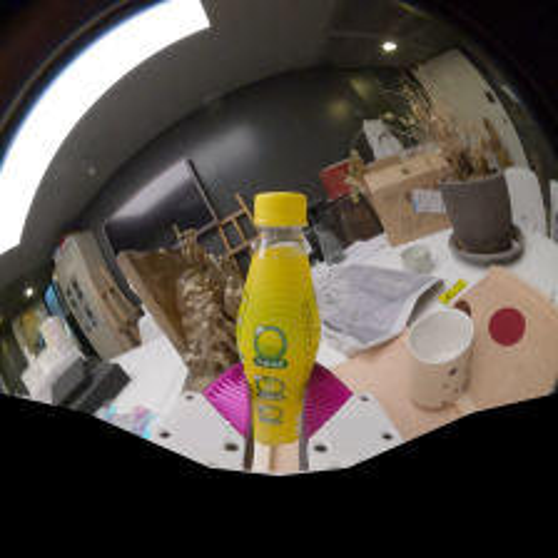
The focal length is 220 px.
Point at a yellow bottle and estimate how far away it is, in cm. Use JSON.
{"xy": [277, 325], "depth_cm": 10.2}
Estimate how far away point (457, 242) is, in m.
0.447
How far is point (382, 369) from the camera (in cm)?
30.4
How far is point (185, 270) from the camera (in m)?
0.718
